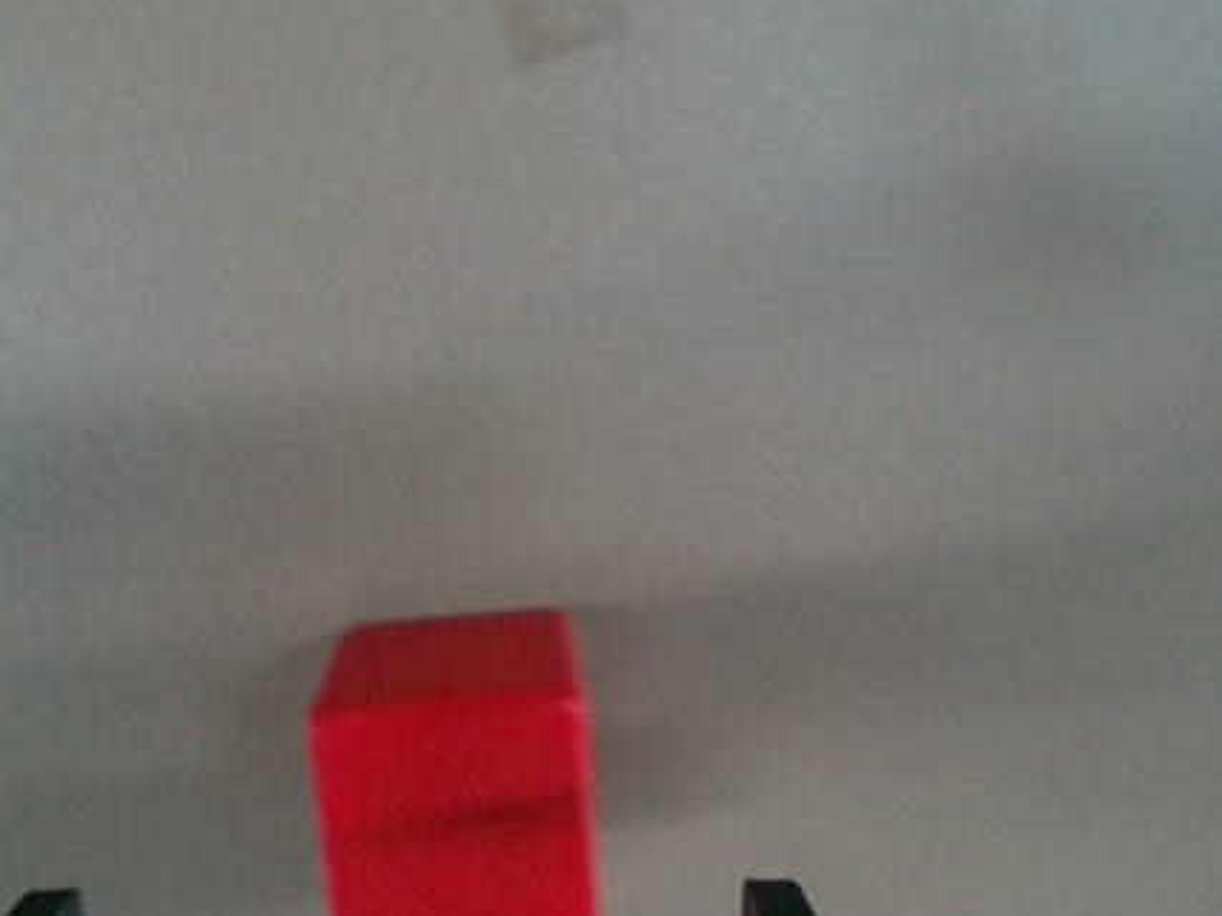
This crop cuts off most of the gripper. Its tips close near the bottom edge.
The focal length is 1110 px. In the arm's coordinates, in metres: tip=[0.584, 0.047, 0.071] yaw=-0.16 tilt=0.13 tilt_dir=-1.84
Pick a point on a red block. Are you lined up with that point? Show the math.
Red block: pixel (445, 719)
Spot straight below the gripper: (435, 786)
Gap right in the picture: about 0.002 m
Gap up in the picture: about 0.012 m
Picture right, in the arm's axes = (cos(yaw), sin(yaw)) = (cos(-0.16), sin(-0.16)) = (0.987, -0.159)
Picture up, in the arm's axes = (-sin(yaw), cos(yaw)) = (0.159, 0.987)
Move = gap right * picture right + gap up * picture up = 0.002 * (0.987, -0.159) + 0.012 * (0.159, 0.987) = (0.004, 0.012) m
New position = tip + move = (0.584, 0.047) + (0.004, 0.012) = (0.588, 0.059) m
Distance to move = sqrt(0.004^2 + 0.012^2) = 0.013 m
Lined up (within 0.02 m)? 0.013 < 0.02, so yes
